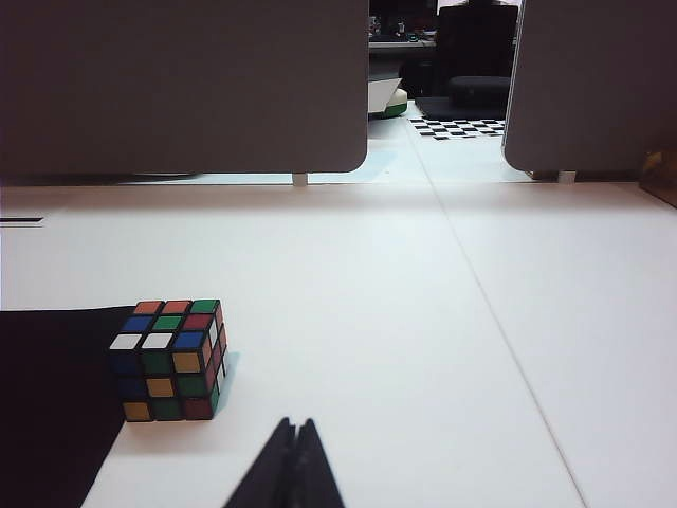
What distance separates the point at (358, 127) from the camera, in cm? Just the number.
67.6
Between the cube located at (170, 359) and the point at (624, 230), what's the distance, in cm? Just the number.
53.2
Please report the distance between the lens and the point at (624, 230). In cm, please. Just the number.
57.8
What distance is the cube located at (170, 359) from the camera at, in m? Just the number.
0.291
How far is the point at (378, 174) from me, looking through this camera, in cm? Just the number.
77.9
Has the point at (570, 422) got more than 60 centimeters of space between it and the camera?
no
